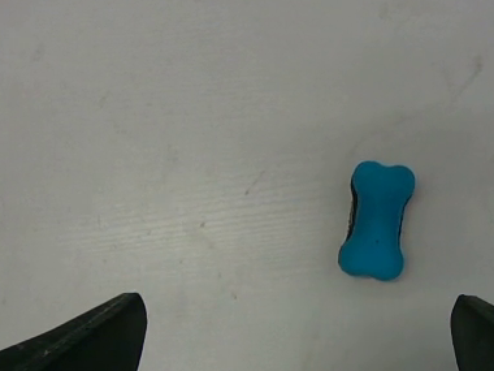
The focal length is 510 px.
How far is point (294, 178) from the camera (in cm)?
33.3
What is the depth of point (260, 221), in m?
0.332
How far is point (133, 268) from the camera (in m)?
0.334
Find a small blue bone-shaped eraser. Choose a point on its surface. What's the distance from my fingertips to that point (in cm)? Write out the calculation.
Where the fingertips would meet: at (287, 298), depth: about 14.9 cm
Small blue bone-shaped eraser: at (377, 218), depth: about 30.7 cm
Forward = object depth - fingertip depth = 30.7 - 14.9 = 15.8 cm
Right of the fingertips: about 5.1 cm
Down from the fingertips: about -2.8 cm
Total distance = sqrt(forward^2 + right^2 + down^2) = sqrt(15.8^2 + 5.1^2 + (-2.8)^2) = 16.8 cm
